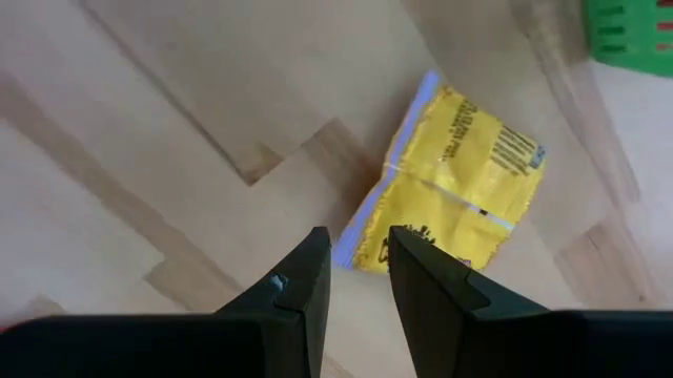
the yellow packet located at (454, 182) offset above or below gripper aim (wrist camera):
Up 9 millimeters
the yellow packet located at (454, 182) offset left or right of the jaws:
Right 38 millimeters
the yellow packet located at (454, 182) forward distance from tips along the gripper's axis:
33 millimeters
